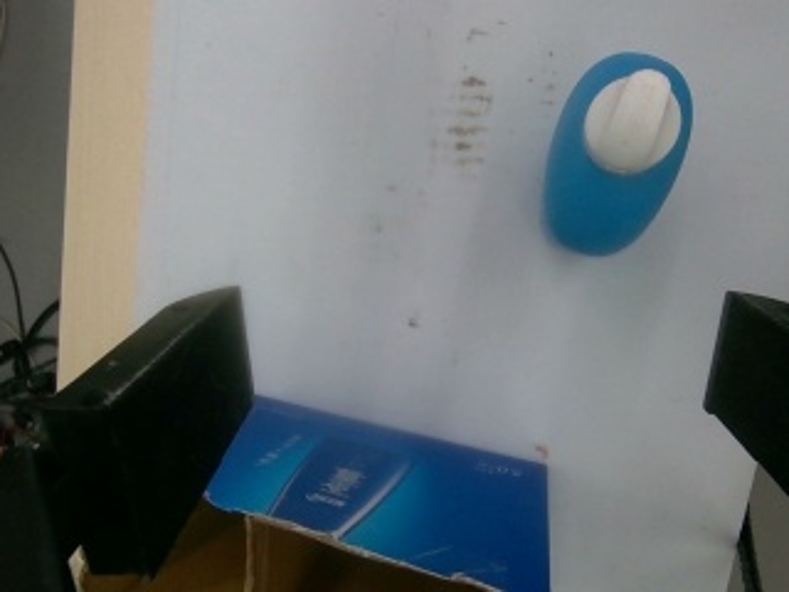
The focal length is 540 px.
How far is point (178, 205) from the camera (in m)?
0.437
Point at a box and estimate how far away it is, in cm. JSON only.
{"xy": [395, 494], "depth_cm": 31.6}
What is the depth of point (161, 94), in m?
0.430
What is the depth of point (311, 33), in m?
0.401
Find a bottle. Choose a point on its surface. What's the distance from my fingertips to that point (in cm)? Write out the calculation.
Where the fingertips would meet: pixel (470, 331), depth ~ 11.4 cm
Bottle: pixel (617, 146), depth ~ 19.0 cm
Ahead = object depth - fingertip depth = 19.0 - 11.4 = 7.6 cm
Right of the fingertips ~ 5.9 cm
Down from the fingertips ~ -6.1 cm
Total distance = sqrt(ahead**2 + right**2 + down**2) = sqrt(7.6**2 + 5.9**2 + (-6.1)**2) = 11.4 cm
